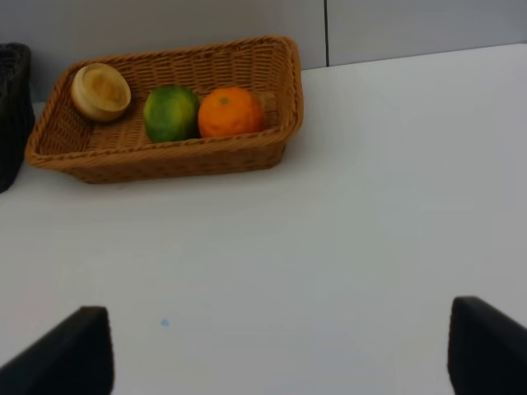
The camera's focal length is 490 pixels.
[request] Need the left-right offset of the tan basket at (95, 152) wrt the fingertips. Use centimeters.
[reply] left by 17.4 cm
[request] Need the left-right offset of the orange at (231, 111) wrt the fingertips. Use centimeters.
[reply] left by 3.5 cm
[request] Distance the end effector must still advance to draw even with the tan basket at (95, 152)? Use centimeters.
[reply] 39.5 cm
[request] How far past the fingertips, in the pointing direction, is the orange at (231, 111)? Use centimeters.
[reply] 42.2 cm
